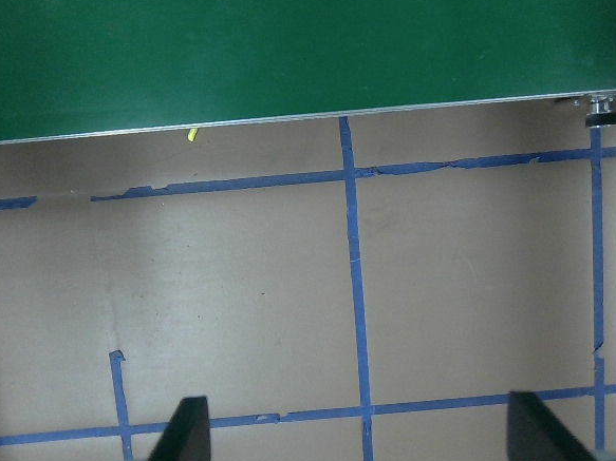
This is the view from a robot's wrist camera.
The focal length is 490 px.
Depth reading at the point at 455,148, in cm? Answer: Approximately 46.6 cm.
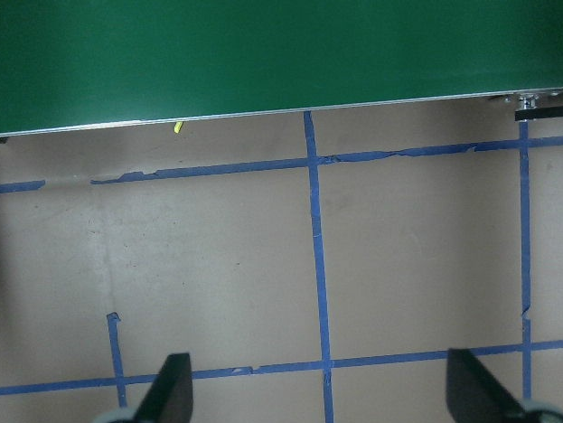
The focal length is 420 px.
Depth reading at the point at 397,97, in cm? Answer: Approximately 38.5 cm.
